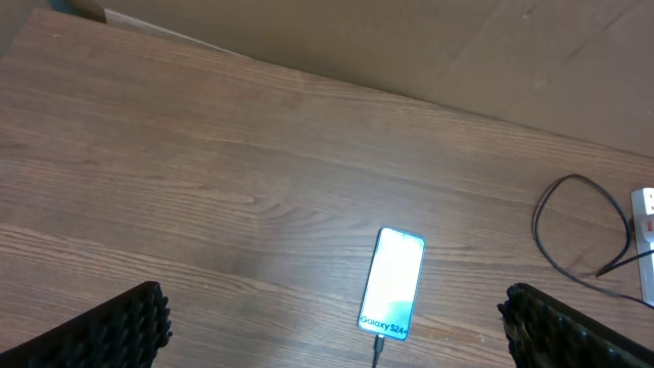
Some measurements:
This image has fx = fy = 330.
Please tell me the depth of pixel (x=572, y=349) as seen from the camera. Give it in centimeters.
6.4 cm.

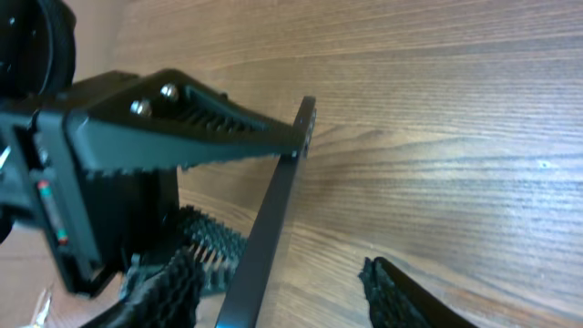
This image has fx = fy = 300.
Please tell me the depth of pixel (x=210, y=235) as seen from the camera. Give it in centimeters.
17.9 cm.

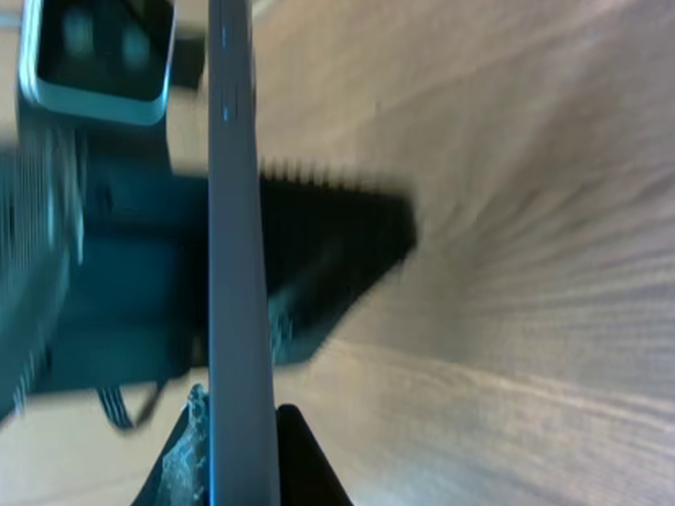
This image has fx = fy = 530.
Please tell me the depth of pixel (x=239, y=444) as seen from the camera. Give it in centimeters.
7.2 cm.

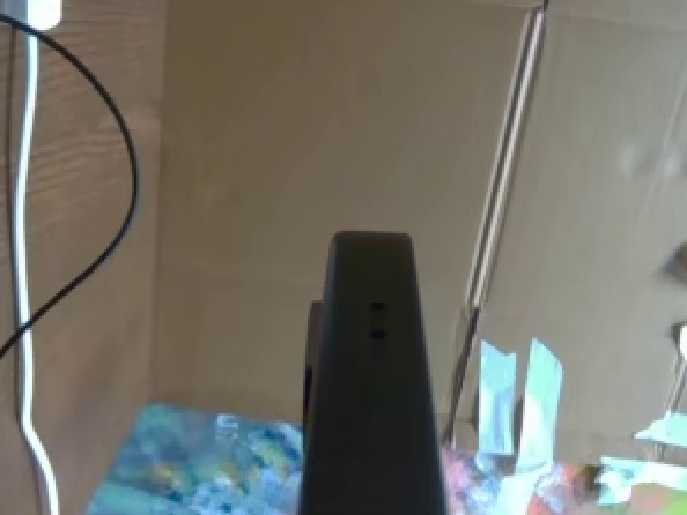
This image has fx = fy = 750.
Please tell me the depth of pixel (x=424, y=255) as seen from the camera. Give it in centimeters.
101.3 cm.

